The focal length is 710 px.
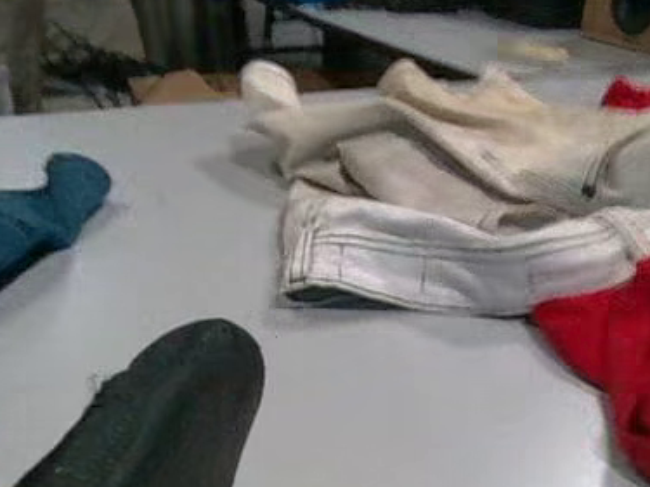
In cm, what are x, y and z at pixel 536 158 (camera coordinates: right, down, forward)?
(14.2, -5.7, 46.7)

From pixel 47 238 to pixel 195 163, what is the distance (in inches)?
6.99

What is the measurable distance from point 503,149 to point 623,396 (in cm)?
25.0

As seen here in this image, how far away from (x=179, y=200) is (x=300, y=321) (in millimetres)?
192

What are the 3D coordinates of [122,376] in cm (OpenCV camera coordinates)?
(-2.3, 1.5, 8.2)

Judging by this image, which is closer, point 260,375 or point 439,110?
point 260,375

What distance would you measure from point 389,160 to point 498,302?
159 millimetres

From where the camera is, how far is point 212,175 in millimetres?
548

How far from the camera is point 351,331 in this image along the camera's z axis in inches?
13.16

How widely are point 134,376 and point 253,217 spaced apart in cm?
39.2

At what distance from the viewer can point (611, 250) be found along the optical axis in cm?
33.7

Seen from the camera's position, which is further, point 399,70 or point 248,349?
point 399,70

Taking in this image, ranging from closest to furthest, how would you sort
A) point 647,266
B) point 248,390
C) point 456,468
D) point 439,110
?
1. point 248,390
2. point 456,468
3. point 647,266
4. point 439,110

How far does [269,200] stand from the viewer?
501 millimetres

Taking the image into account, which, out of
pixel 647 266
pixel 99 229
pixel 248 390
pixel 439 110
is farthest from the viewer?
pixel 439 110

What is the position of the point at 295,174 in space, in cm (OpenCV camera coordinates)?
(-1.9, -4.7, 50.2)

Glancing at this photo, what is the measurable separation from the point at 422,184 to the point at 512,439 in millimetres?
222

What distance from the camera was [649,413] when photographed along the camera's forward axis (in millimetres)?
254

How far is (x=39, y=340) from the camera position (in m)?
0.34

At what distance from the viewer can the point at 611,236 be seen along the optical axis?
34.6 cm

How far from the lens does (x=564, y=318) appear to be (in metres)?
0.32

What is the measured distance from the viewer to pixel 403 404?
0.28 meters

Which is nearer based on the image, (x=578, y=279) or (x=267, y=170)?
(x=578, y=279)
